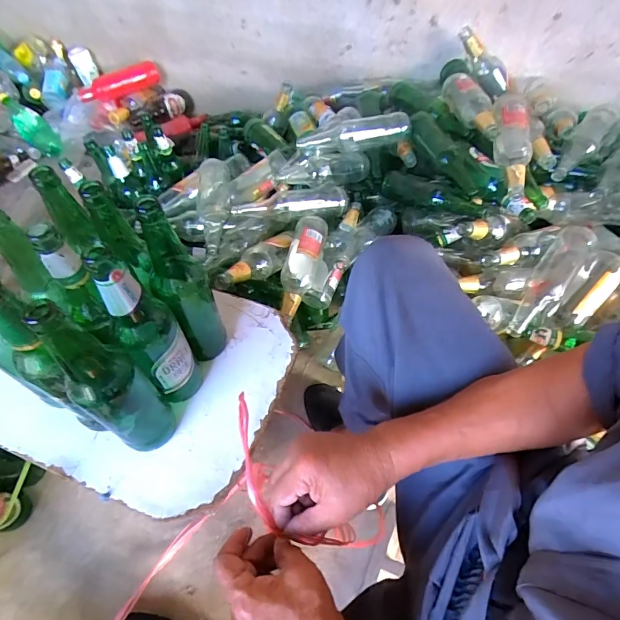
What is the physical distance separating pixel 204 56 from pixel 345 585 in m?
1.33

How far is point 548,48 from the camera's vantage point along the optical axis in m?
0.96

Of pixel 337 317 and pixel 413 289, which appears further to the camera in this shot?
pixel 337 317

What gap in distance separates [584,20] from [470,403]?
1.05 metres

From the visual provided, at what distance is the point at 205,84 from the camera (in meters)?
1.23

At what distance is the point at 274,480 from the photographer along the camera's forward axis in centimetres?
38.5

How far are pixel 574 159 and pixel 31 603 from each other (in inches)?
50.74

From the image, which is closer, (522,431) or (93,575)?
(522,431)

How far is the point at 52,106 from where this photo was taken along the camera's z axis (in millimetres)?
1206

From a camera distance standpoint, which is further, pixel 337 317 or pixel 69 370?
pixel 337 317

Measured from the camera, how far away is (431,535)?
397 mm

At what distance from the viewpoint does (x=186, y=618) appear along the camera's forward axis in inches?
24.42

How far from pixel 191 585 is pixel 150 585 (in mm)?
68

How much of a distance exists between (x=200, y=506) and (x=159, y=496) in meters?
0.05

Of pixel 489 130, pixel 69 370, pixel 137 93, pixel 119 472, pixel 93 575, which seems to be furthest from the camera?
pixel 137 93

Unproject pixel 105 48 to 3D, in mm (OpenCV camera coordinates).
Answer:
(-607, -775, 1174)

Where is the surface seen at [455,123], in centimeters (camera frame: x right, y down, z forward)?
(32.4, -41.4, 87.9)

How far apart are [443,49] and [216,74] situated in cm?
65.0

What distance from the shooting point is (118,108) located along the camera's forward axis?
1.14 m

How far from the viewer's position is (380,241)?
46.3 cm

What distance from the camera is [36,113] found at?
1.16 meters

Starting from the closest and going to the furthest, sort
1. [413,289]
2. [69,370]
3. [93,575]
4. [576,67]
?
[69,370], [413,289], [93,575], [576,67]

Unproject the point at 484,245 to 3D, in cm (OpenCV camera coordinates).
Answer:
(36.8, -13.6, 83.4)
